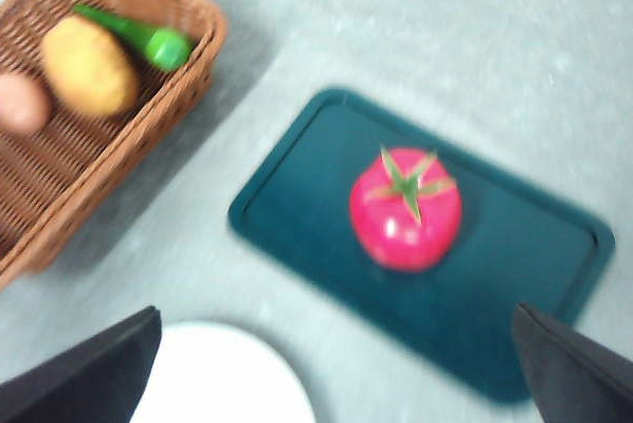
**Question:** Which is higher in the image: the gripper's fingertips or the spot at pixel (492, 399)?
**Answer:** the gripper's fingertips

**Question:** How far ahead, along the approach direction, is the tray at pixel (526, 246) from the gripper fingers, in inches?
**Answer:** roughly 8.6 in

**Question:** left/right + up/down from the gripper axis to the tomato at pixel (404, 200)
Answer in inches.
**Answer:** right: 1.7 in and down: 1.5 in

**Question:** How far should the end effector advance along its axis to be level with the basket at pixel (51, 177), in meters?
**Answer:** roughly 0.291 m

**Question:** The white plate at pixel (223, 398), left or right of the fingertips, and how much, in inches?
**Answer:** left: 3.2 in

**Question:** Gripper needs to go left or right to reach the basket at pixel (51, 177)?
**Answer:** left

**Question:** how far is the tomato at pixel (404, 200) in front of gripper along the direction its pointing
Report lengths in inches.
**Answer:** roughly 7.4 in

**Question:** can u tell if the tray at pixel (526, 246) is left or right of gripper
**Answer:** right

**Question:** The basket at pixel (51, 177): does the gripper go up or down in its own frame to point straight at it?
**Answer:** down

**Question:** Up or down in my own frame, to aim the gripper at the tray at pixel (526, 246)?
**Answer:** down

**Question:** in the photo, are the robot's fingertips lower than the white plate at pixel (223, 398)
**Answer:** no

